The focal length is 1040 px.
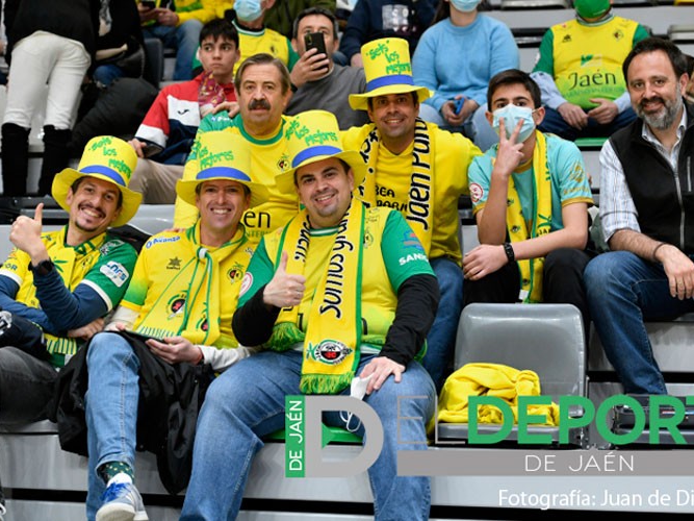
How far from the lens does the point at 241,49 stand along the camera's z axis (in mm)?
5009

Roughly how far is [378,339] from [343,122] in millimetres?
1649

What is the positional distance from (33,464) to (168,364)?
1.94 feet

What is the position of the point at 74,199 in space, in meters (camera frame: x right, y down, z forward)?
(-0.92, -0.20, 3.53)

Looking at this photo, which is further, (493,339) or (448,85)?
(448,85)

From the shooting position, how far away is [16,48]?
498cm

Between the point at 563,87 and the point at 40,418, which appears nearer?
the point at 40,418

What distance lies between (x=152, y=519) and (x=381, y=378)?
85 centimetres

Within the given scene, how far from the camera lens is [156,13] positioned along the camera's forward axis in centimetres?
594

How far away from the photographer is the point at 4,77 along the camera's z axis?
19.1 feet

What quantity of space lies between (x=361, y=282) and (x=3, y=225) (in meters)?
2.21

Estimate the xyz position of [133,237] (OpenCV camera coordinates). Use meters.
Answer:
(-0.73, -0.08, 3.56)

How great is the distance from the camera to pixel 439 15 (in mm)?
5079

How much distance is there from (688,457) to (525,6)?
158 inches

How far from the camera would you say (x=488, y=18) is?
4884mm

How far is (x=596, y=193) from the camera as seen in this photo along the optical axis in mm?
4603

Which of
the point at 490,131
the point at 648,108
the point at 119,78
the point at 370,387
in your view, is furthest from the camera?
the point at 119,78

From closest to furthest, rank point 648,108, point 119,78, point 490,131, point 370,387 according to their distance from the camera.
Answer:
point 370,387, point 648,108, point 490,131, point 119,78

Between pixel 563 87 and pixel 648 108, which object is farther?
pixel 563 87

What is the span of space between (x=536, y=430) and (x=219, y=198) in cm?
125

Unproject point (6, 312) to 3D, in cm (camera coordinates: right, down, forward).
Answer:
(-103, 16, 318)

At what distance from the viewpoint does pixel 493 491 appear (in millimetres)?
2863

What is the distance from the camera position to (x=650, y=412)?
2854 millimetres
